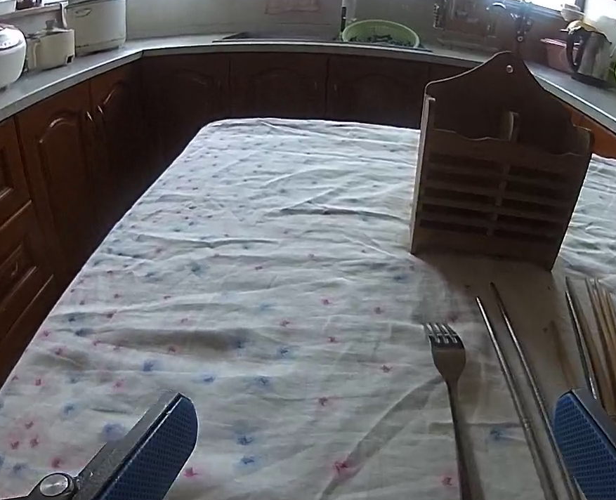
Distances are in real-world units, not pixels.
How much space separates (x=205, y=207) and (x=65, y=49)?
1264 millimetres

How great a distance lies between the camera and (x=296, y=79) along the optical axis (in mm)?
1452

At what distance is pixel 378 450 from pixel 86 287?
0.872 feet

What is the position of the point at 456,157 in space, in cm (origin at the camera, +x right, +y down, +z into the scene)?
(11.8, -7.6, 33.0)

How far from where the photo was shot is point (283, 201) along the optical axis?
46.0 centimetres

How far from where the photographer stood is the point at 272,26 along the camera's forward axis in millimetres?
1842

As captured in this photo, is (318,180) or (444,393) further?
(318,180)

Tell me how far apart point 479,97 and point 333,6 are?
1.71 meters

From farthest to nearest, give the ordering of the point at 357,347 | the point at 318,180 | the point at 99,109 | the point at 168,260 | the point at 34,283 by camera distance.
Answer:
1. the point at 99,109
2. the point at 34,283
3. the point at 318,180
4. the point at 168,260
5. the point at 357,347

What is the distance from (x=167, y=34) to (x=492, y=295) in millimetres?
2136

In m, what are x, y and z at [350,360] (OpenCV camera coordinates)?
(0.026, 0.071, 0.274)

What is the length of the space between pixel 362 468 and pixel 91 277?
0.898 ft

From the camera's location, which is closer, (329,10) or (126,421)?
(126,421)

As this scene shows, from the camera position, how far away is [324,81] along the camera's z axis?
144.6 centimetres

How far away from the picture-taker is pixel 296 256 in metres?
0.37

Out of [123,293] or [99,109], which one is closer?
[123,293]

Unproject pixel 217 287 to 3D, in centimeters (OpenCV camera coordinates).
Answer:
(-7.2, 2.9, 33.8)

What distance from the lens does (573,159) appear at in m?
0.31

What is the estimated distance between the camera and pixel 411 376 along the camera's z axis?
26.1 cm

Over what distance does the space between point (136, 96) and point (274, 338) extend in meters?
1.49

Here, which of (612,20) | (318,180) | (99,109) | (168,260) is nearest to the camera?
(168,260)

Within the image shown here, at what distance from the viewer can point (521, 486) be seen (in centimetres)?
18.9

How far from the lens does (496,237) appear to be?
36.1 cm
